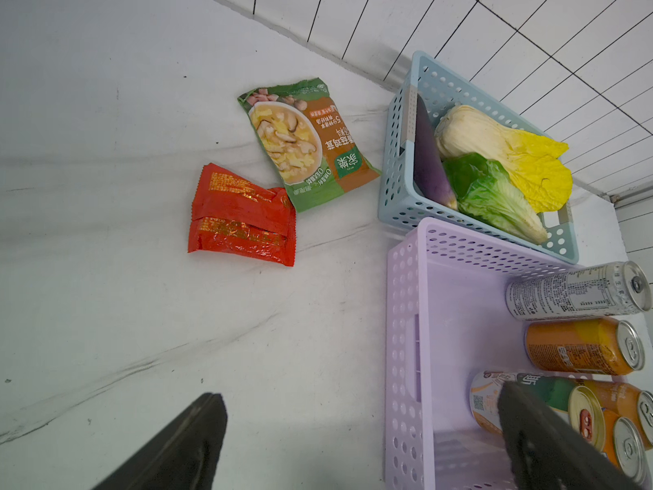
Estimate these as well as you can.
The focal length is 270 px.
**wondering how long the red foil packet at (244, 217) is
In cm, please. Leave out the unit.**
9.8

**Report the depth value at the pale yellow-leafed cabbage at (527, 154). In cm, please. Leave out the unit.**
38.4

**teleop here, will the red foil packet at (244, 217) fit between the pads at 3 cm open?**
No

**Which sits in front relative to the camera, the red foil packet at (244, 217) or the basket at (445, 90)?**
red foil packet

